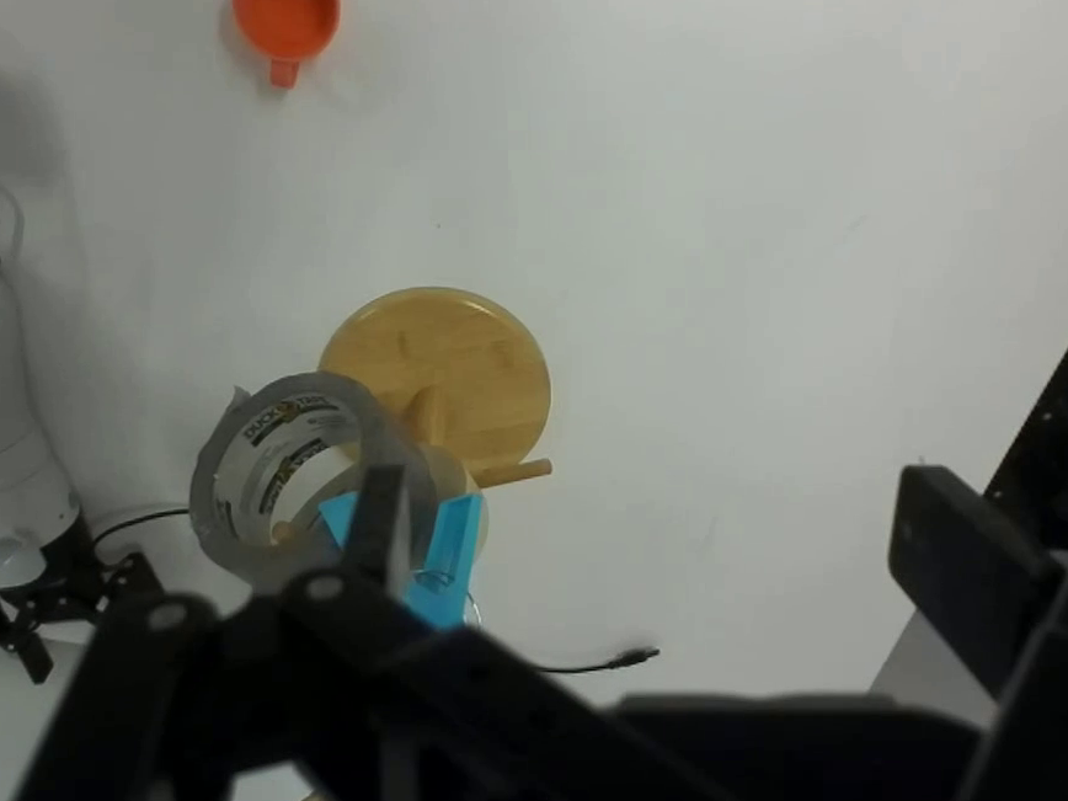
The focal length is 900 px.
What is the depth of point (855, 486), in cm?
66.9
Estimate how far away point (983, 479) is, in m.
0.662
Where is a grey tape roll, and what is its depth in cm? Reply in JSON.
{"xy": [313, 411], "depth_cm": 41.9}
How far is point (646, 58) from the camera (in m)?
0.528
